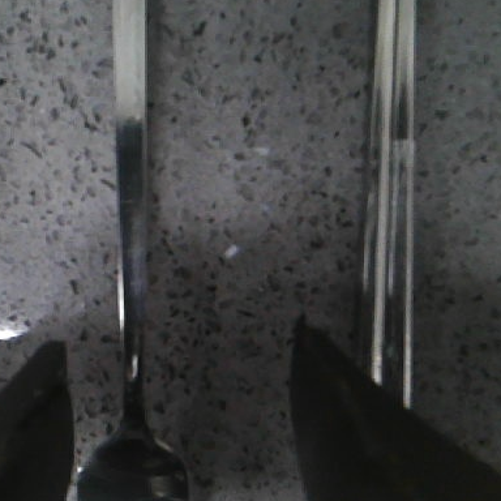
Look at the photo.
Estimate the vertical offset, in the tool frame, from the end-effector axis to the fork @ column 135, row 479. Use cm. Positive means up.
-2.9

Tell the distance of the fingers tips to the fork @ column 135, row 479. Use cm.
3.1

